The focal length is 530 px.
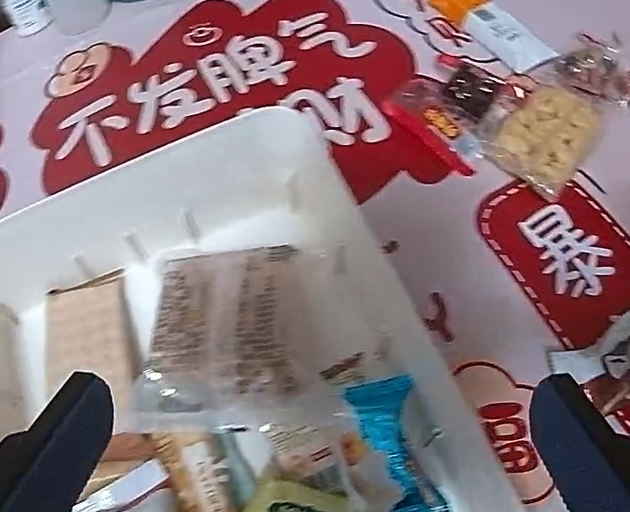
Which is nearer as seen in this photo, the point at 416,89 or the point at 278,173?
the point at 278,173

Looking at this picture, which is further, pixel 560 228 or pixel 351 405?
pixel 560 228

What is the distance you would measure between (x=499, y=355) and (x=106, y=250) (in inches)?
9.91

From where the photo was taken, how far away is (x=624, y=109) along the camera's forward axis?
15.08 inches

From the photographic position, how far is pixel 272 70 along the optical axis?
16.92 inches

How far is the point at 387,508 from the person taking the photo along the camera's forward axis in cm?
22.6

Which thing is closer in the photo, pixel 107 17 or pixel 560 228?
pixel 560 228

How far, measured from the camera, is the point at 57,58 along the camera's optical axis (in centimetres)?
47.6

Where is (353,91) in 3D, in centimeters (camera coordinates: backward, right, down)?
(-41.0, 3.1, -13.1)

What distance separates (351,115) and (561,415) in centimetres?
33.2

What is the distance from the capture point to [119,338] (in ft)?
0.99

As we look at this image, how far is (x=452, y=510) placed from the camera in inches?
9.97

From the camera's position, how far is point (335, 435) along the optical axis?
0.26 meters

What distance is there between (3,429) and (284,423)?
177 mm

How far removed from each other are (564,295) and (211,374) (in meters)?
0.22

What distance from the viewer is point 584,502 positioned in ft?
0.27

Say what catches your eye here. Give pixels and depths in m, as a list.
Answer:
- long tan wafer pack (87, 346): 0.297 m
- big white plastic bin (224, 183): 0.319 m
- blue wrapper (396, 441): 0.238 m

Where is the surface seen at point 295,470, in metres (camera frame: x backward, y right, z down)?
(-0.263, -0.010, 0.113)
